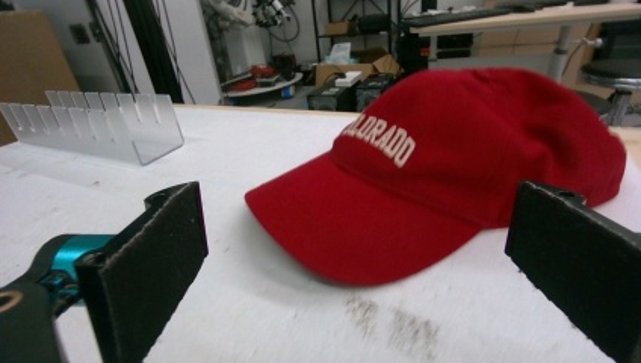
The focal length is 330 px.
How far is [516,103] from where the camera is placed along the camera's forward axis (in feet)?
0.864

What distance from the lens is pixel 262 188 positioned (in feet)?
0.809

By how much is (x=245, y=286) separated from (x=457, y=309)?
124 mm

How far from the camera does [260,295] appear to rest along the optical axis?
0.198m

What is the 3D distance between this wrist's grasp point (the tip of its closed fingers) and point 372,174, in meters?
0.120

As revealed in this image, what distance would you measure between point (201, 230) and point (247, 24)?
3.245 metres

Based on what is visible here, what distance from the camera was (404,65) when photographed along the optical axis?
254.5cm

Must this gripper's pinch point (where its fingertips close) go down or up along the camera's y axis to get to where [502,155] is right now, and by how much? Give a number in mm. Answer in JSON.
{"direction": "up", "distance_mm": 26}

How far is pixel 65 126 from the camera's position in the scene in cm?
41.8

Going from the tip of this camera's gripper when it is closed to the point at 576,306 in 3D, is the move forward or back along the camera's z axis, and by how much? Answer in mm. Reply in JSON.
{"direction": "back", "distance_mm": 39}

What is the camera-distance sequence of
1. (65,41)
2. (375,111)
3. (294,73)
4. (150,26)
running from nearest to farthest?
(375,111)
(150,26)
(65,41)
(294,73)

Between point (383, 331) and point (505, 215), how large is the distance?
4.71 inches

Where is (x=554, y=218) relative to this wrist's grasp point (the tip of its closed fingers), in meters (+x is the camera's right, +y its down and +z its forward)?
(0.048, 0.001, -0.033)

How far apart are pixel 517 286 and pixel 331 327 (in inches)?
4.25

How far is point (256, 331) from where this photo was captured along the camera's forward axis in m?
0.177

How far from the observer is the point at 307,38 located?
3541mm

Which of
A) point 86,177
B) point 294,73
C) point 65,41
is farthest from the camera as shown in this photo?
point 294,73

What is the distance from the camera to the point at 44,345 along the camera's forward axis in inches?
1.80

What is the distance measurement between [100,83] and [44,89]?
0.487 m

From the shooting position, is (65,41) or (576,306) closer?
(576,306)

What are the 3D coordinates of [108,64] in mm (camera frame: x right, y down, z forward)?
(-1281, -713, 1971)

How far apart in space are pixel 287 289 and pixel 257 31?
11.744 ft

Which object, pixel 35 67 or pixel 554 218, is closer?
pixel 554 218

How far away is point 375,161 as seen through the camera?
0.229 meters

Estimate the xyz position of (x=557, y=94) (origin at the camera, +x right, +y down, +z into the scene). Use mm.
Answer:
(184, -68, 252)

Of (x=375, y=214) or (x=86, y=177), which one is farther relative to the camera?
(x=86, y=177)

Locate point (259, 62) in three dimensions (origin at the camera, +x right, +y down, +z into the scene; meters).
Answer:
(-0.621, -1.229, 3.375)
